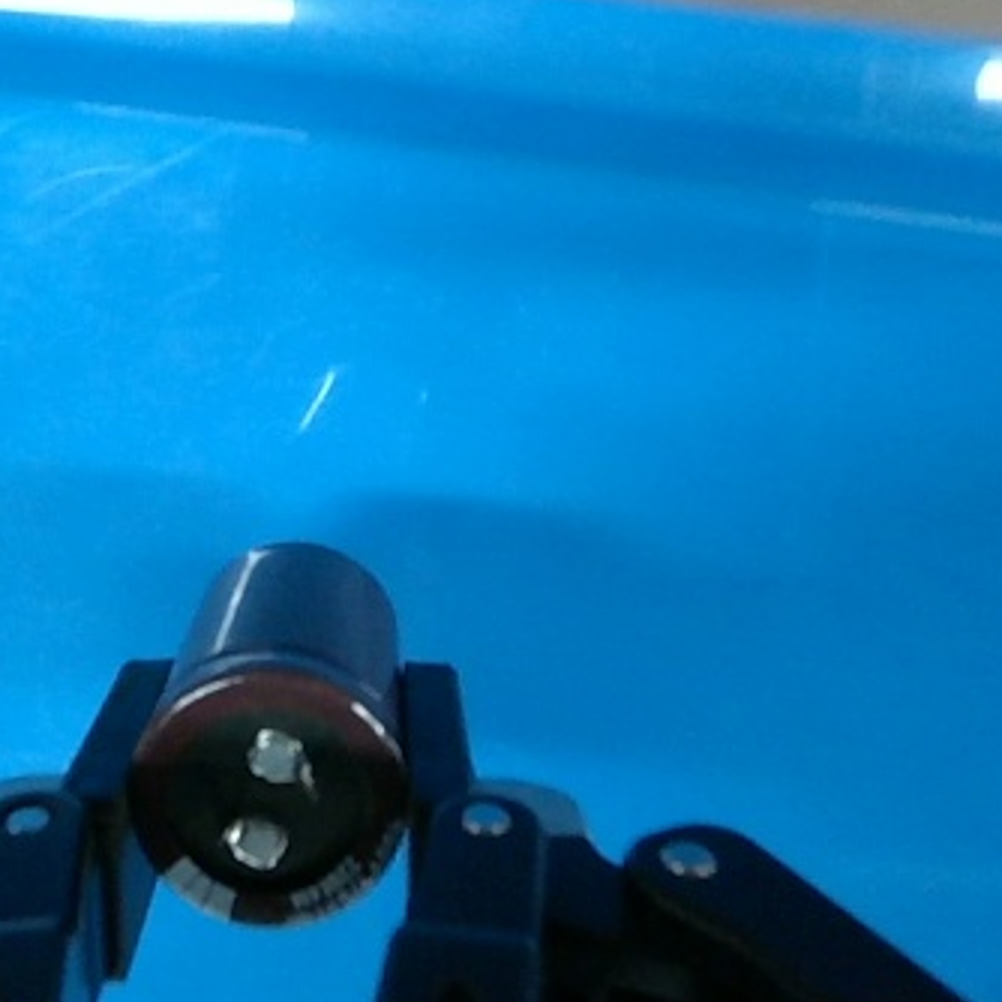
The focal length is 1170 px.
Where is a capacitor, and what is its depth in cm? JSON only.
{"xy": [271, 778], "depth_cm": 12.5}
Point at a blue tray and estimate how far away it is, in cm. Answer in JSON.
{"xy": [805, 403], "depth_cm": 19.0}
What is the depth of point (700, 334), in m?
0.189
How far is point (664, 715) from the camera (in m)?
0.204
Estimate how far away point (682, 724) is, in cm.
20.4
